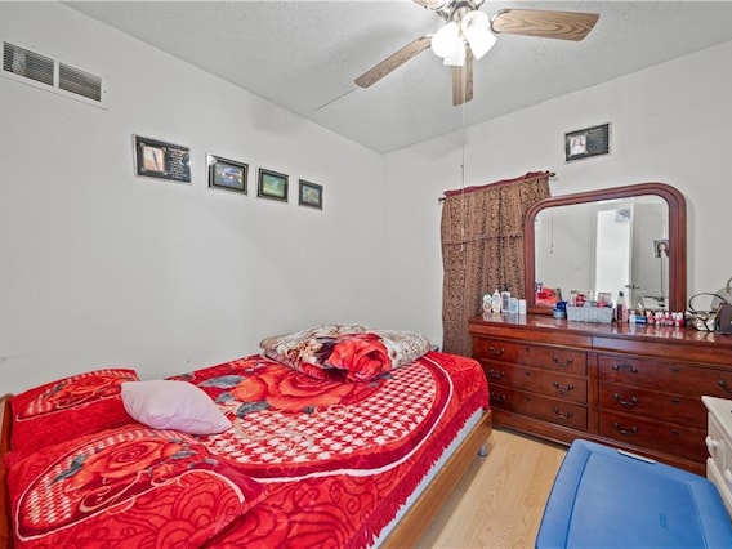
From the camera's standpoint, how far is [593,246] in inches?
86.9

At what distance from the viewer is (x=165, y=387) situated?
121 centimetres

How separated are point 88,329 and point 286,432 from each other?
1.31m

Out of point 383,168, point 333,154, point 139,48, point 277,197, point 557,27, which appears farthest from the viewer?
point 383,168

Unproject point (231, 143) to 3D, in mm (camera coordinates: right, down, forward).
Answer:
(-962, -947, 2235)

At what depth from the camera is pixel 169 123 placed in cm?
195

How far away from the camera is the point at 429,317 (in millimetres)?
3162

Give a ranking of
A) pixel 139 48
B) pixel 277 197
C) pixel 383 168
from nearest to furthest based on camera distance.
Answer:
1. pixel 139 48
2. pixel 277 197
3. pixel 383 168

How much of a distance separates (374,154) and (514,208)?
1.67 meters

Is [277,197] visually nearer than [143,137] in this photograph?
No

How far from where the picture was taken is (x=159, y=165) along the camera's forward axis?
190cm

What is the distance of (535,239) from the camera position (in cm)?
244

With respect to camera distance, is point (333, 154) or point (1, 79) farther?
point (333, 154)

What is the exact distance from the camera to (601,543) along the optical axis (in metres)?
0.78

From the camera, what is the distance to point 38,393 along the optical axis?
4.51 feet

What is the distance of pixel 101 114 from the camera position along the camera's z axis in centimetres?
171

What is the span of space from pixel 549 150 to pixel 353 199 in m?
1.81

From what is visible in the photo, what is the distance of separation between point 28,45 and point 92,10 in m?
0.36

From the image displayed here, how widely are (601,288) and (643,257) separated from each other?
1.07 feet

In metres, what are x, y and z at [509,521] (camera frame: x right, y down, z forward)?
(0.71, 1.21, 1.44)

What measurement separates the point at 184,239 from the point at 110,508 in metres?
1.63

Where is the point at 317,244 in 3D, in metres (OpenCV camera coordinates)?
(-0.43, -0.28, 2.82)

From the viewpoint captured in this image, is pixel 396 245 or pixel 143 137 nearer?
pixel 143 137
